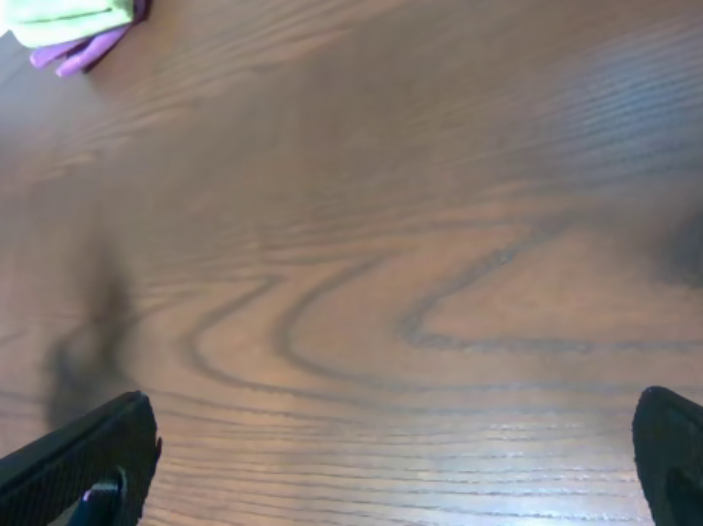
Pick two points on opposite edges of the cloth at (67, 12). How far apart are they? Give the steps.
Real size ~ 12.8 cm
Edge pixels: (6, 12), (133, 12)
Size in pixels = 133 - 6 = 127 px
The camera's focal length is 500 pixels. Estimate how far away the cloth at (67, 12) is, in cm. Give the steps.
Depth = focal length * real size / size in pixels = 500 * 12.8 / 127 = 50.4 cm
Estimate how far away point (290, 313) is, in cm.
32.8
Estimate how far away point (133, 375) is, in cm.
40.5
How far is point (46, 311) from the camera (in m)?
0.511
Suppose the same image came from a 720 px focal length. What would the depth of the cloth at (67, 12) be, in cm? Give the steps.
Depth = focal length * real size / size in pixels = 720 * 12.8 / 127 = 72.6 cm
